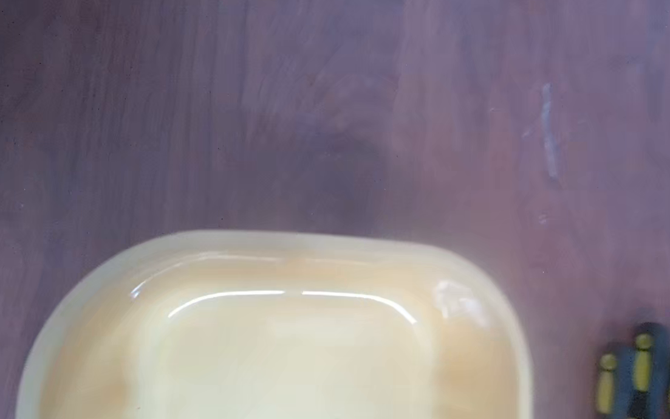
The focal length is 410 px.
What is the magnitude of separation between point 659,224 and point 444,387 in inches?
7.11

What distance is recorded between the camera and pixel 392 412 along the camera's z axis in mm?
195

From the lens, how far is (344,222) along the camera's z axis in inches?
8.26

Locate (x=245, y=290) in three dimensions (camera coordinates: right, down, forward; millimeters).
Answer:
(-41, 36, 191)

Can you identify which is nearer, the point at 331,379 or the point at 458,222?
the point at 331,379

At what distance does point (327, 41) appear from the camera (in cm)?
22.5

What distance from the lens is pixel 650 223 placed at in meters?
0.245

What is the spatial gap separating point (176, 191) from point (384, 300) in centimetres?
10.9

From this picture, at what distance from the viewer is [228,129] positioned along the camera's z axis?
20.9 cm

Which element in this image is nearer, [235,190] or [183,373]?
[183,373]

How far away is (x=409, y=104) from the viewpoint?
22.7 centimetres

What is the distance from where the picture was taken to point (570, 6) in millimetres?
258

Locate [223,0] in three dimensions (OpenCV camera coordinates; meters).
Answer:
(-0.051, -0.091, 0.219)

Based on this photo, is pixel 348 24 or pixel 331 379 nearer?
pixel 331 379

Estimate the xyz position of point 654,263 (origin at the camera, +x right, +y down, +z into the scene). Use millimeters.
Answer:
(209, 32, 240)

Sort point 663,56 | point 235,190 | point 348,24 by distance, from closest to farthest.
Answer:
point 235,190 → point 348,24 → point 663,56

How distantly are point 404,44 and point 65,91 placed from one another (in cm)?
16.1

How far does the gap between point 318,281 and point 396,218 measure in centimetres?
5.2

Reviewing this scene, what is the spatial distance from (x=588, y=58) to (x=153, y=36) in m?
0.247

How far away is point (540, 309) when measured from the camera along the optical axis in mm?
221

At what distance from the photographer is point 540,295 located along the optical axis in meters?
0.223

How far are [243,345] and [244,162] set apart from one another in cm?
8.1

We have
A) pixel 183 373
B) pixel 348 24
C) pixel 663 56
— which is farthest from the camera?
pixel 663 56
